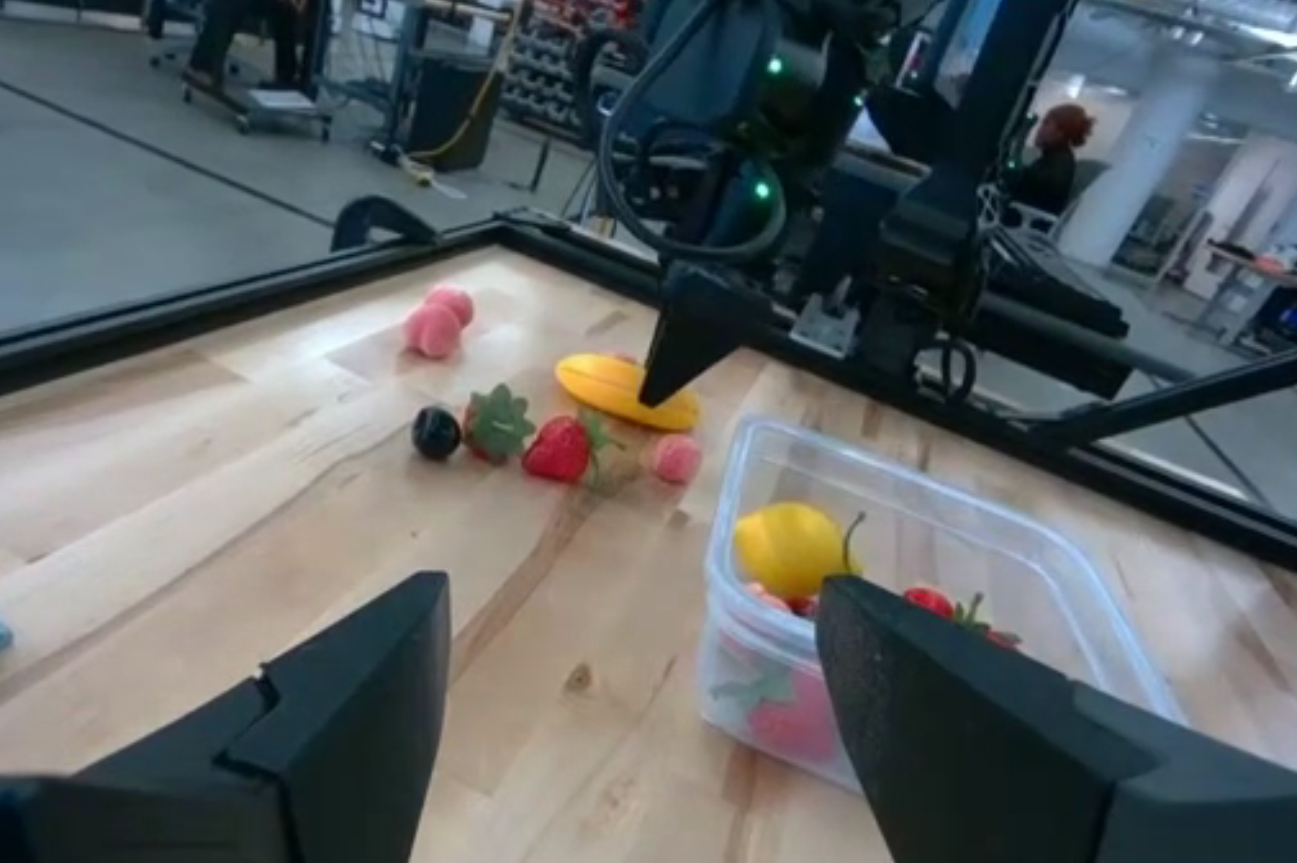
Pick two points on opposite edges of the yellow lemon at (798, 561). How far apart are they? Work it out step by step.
True size ≈ 4.3 cm
Edges: (798, 504), (798, 597)
Size in pixels = 597 - 504 = 93 px
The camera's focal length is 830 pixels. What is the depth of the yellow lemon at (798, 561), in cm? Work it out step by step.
Depth = focal length × true size / size in pixels = 830 × 4.3 / 93 = 38.4 cm
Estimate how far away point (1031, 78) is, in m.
0.579
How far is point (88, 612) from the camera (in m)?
0.289
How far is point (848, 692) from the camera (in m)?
0.096
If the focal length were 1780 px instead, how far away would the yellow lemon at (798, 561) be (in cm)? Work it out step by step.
Depth = focal length × true size / size in pixels = 1780 × 4.3 / 93 = 82.3 cm
